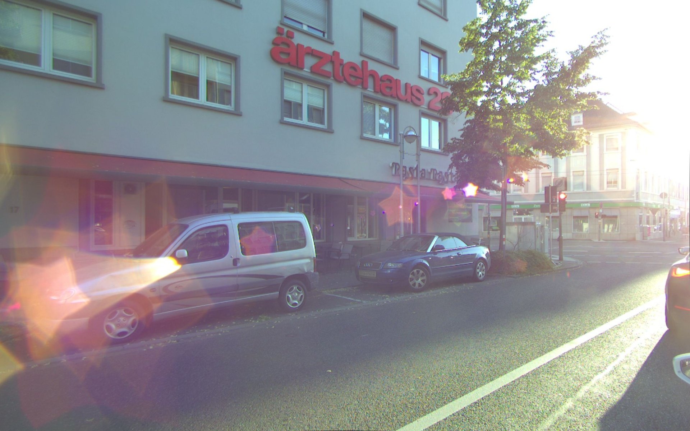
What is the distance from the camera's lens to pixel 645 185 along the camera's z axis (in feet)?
129

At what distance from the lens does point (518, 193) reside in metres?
40.2

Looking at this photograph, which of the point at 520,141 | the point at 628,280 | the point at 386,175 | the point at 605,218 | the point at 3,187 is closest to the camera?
the point at 3,187

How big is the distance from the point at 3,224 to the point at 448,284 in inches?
392

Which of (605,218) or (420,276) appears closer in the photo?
(420,276)

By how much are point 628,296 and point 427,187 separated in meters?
8.49

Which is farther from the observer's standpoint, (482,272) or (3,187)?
(482,272)

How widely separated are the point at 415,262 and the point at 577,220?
1444 inches

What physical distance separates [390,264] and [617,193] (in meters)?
38.6

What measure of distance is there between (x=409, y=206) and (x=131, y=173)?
1403cm

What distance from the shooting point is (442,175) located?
1645cm

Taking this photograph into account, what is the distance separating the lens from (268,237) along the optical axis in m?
6.17

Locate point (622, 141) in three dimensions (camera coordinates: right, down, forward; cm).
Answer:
(2781, -747, 3584)

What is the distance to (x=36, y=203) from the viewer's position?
7.64 meters

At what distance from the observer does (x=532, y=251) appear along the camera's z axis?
1226 cm

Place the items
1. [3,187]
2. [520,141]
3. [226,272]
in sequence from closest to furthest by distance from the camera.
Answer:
[226,272] → [3,187] → [520,141]

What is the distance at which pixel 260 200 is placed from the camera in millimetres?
10821

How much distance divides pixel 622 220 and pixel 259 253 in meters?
41.8

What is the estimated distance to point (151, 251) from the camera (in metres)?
5.12

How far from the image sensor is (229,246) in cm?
564

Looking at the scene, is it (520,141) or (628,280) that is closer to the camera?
(628,280)

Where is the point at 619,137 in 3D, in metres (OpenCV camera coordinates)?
(27.59, -7.87, 35.96)

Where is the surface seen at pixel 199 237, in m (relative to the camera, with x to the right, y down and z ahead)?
(-2.78, 0.35, 6.66)
